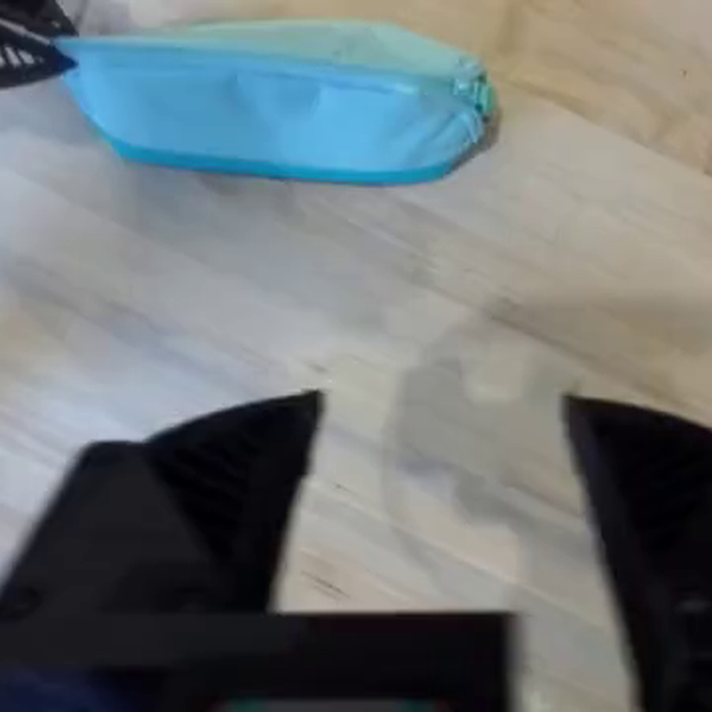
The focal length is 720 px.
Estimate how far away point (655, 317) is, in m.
0.446
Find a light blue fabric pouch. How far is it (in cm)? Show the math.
Pixel: (345, 101)
Edges: (80, 102), (493, 102)
Apparent size = 493 − 80 = 413 px
True size ≈ 22.5 cm
Distance from the camera = focal length × true size / apparent size = 720 × 22.5 / 413 = 39.2 cm
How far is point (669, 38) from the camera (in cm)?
44.0
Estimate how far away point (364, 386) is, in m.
0.457
